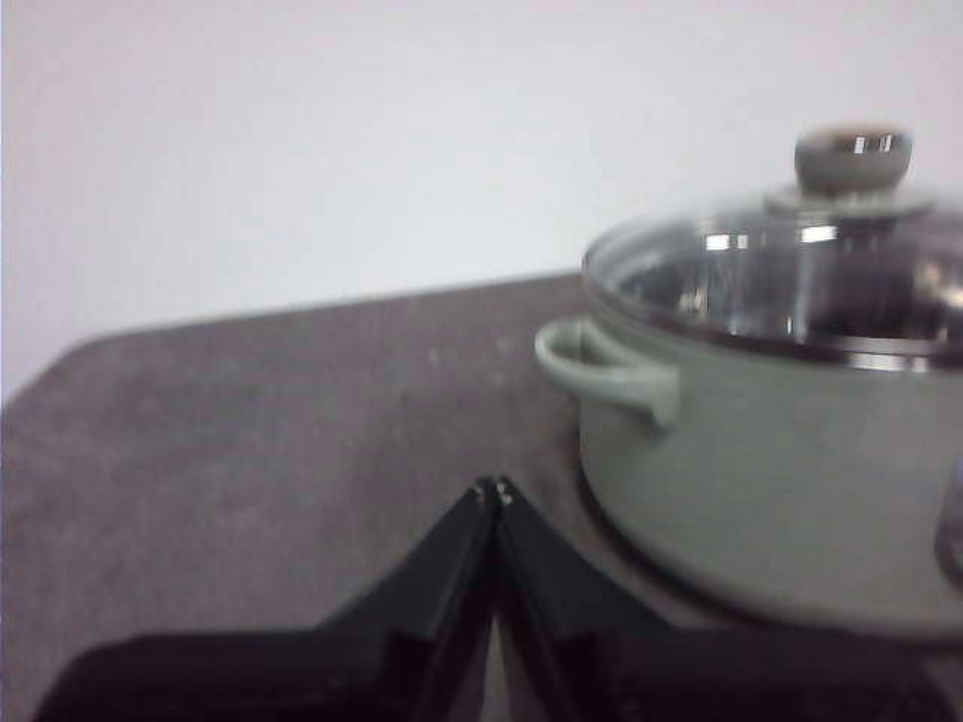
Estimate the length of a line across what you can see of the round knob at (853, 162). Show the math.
Real size ≈ 2.7 cm
Edge pixels: (851, 128), (855, 193)
Size in the image = √((855 − 851)² + (193 − 128)²) = 65 px
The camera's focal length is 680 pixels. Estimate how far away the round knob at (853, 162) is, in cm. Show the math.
Depth = focal length × real size / size in the image = 680 × 2.7 / 65 = 28.2 cm
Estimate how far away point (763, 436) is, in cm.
24.3
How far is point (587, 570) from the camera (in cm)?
9.4
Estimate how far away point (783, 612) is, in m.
0.27
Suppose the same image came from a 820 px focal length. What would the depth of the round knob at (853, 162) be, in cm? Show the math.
Depth = focal length × real size / size in the image = 820 × 2.7 / 65 = 34.1 cm
